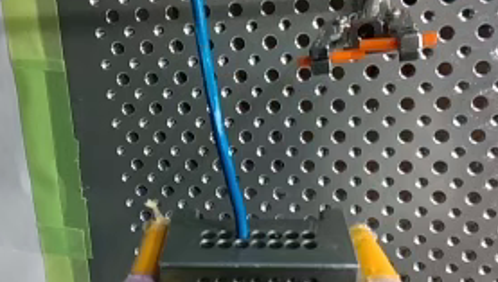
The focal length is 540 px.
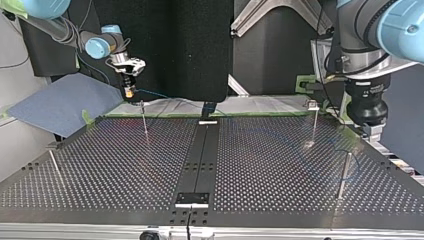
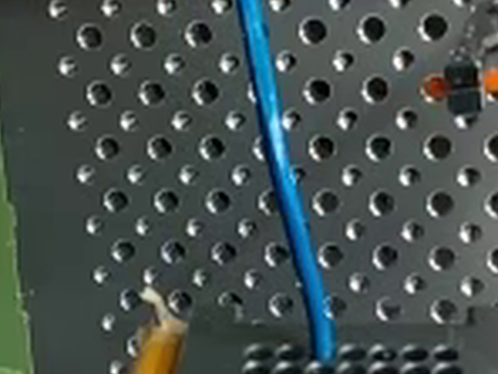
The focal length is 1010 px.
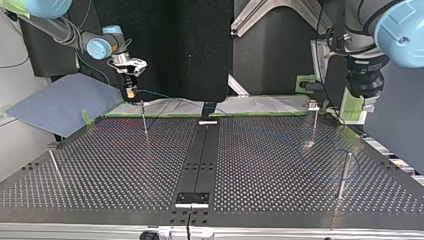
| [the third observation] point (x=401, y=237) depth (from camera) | 0.347 m. |
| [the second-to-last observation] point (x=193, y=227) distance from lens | 0.374 m. |
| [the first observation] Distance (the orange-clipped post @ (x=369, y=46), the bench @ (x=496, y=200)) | 0.215 m. |
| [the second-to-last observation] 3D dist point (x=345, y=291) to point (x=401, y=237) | 0.030 m. |
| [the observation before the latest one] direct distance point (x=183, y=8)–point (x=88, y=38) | 0.039 m. |
